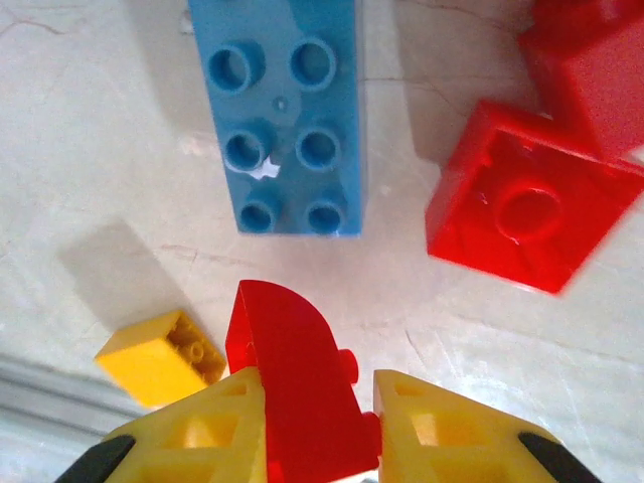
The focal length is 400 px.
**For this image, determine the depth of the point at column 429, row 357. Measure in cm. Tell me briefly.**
13.9 cm from the camera.

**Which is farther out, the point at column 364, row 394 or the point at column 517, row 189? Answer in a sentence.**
I'd go with the point at column 364, row 394.

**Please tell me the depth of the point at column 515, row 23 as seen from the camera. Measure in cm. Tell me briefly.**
About 8.2 cm from the camera.

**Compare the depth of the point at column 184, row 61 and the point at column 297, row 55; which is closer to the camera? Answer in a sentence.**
The point at column 297, row 55 is nearer.

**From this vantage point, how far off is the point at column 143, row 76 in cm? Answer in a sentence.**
The depth is 10.3 cm.

